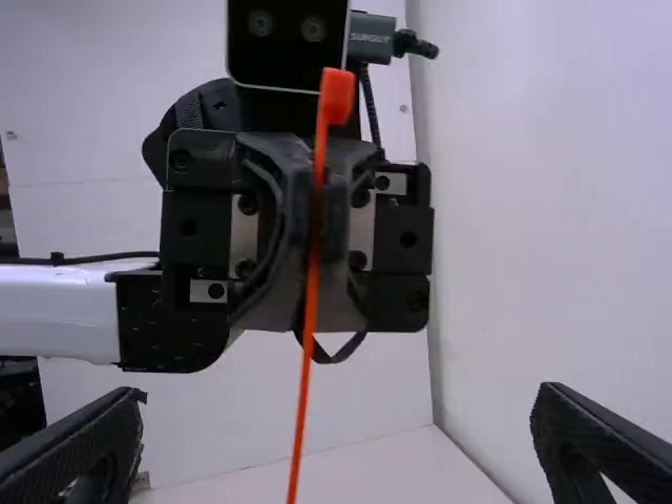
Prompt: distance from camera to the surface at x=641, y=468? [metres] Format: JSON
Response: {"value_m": 0.063}

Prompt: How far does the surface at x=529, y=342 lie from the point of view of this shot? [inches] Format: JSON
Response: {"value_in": 25.7}

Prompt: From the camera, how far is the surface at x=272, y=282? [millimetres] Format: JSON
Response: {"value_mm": 103}

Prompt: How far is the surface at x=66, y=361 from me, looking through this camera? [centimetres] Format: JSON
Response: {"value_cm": 74.8}

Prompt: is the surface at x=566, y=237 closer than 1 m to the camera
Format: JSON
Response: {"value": true}

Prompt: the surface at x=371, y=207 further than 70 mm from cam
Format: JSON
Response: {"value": true}

